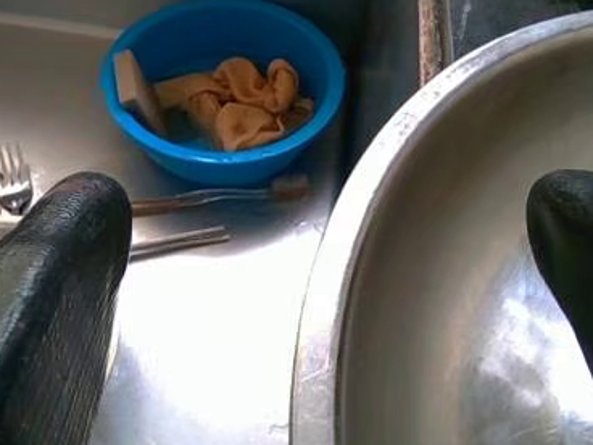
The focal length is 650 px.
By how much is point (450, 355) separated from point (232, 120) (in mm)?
346

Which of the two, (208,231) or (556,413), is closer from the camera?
(556,413)

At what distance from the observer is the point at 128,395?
1.201ft

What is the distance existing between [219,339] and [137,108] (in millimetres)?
161

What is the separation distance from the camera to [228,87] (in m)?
0.477

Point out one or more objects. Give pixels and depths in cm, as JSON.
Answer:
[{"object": "steel basin", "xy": [455, 263], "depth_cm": 13.6}, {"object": "fork", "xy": [12, 173], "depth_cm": 44.7}]

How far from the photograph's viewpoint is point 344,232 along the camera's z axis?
106mm

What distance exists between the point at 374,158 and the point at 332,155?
1.145ft

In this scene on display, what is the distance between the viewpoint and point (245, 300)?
1.321 ft

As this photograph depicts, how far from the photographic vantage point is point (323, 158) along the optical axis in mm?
459

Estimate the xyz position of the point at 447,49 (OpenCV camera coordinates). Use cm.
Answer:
(4.5, -5.2, 18.9)

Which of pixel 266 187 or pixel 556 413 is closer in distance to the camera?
pixel 556 413

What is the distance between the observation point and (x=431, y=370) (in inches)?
4.99

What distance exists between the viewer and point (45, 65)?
0.508 metres

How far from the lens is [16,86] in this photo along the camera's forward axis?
495 mm

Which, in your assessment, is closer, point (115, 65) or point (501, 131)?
point (501, 131)

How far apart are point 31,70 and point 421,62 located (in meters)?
0.408

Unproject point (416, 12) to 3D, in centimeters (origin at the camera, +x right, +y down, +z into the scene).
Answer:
(4.0, -7.0, 21.2)
